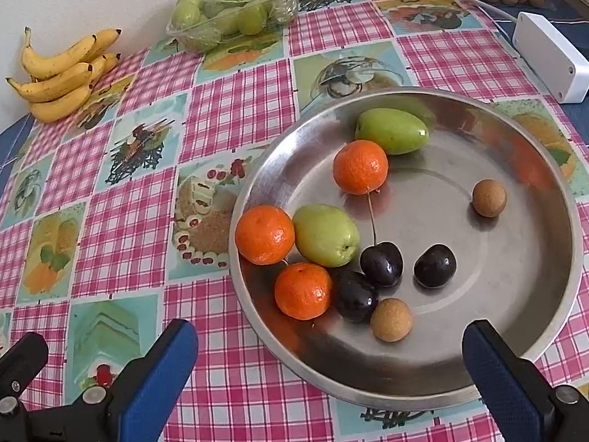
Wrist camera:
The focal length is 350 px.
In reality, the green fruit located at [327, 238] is 40 millimetres wide.
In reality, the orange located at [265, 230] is 36 millimetres wide.
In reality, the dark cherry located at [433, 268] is 29 millimetres wide.
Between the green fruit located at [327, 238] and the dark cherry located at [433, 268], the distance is 68 millimetres.
